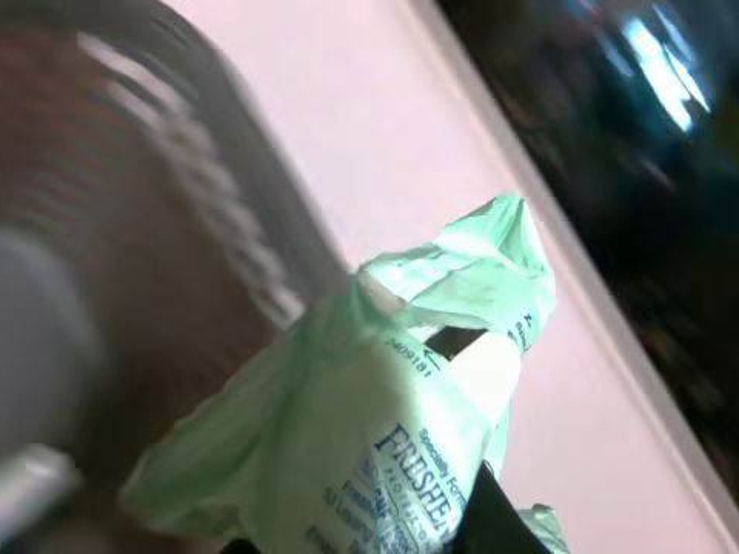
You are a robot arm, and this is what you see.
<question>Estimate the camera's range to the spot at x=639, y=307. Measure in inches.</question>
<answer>Close to 45.1 in.</answer>
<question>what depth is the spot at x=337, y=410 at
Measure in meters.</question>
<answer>About 0.068 m from the camera.</answer>
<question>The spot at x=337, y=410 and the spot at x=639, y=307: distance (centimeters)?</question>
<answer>Estimated: 125.0 cm.</answer>
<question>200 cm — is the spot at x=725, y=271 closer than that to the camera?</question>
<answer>yes</answer>
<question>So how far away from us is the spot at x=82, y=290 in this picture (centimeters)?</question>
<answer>Roughly 44.5 cm.</answer>
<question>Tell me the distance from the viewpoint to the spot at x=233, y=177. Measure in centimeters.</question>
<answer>Somewhere near 34.6 cm.</answer>
